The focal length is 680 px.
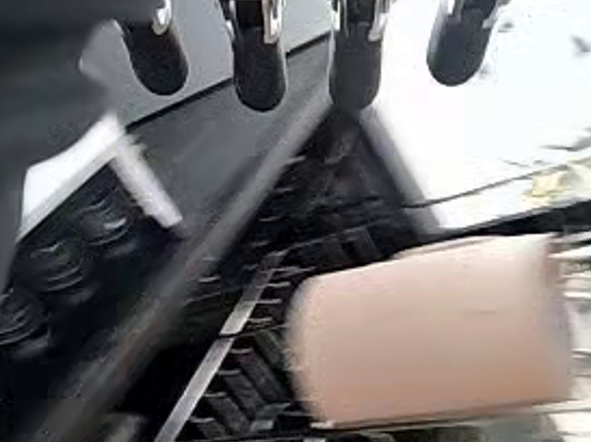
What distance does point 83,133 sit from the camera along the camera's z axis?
74 mm

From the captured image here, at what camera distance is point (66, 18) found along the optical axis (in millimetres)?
60

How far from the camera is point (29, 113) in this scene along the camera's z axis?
0.213 feet

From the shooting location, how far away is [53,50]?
0.202 ft

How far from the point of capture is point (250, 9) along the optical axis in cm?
14.8

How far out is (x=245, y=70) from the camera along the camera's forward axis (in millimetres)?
176

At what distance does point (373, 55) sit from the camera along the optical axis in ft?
0.557
